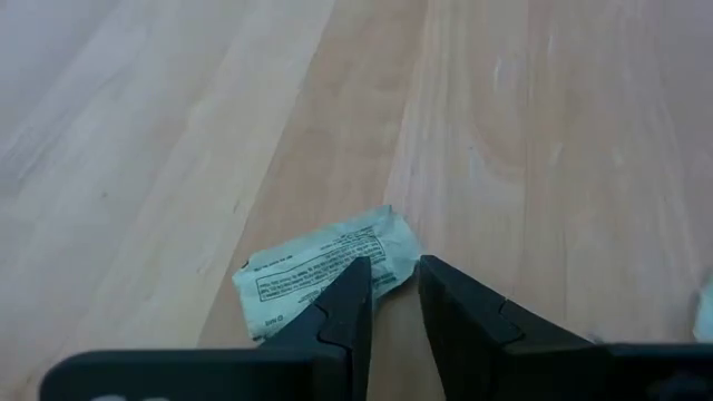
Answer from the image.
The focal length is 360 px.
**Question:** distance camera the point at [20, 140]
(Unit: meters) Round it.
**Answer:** 0.17 meters

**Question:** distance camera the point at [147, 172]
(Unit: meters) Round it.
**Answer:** 0.15 meters

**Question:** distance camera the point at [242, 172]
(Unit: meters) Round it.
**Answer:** 0.14 meters

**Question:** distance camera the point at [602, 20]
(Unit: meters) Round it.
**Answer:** 0.15 meters

